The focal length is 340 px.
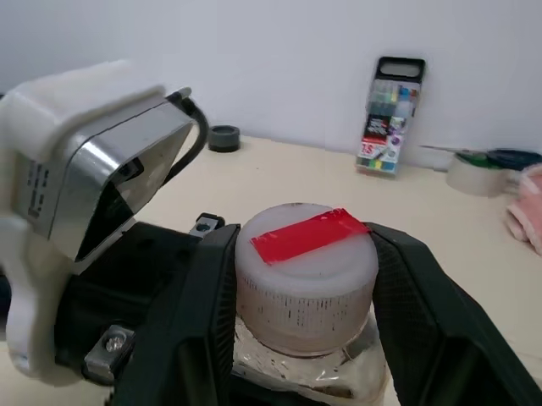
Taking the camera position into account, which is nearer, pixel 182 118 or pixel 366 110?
pixel 182 118

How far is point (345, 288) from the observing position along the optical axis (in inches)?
3.05

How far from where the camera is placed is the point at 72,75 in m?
0.09

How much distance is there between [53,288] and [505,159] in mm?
657

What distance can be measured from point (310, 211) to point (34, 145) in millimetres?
71

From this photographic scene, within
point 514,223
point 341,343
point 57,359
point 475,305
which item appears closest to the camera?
point 475,305

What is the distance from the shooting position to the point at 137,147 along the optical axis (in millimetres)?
85

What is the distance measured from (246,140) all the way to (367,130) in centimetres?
26.2

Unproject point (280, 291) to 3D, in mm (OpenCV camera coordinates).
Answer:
(3, 20, 77)

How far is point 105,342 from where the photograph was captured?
0.351 feet

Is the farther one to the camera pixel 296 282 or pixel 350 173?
pixel 350 173

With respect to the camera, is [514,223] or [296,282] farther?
[514,223]

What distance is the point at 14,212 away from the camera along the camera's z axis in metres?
0.09

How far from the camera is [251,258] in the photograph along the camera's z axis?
0.08m

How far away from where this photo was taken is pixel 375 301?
0.09 m

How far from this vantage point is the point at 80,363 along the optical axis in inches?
4.48

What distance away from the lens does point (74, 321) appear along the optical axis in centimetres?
11.3

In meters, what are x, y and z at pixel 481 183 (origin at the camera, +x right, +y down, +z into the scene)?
(0.351, -0.034, 0.544)

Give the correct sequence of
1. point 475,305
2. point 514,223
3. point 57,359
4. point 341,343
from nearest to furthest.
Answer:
point 475,305
point 341,343
point 57,359
point 514,223

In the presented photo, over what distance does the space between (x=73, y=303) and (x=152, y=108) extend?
0.236 ft

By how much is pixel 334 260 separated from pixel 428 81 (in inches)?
24.79

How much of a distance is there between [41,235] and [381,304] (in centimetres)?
9.4

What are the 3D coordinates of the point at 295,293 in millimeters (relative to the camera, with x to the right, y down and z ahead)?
(6, 21, 77)
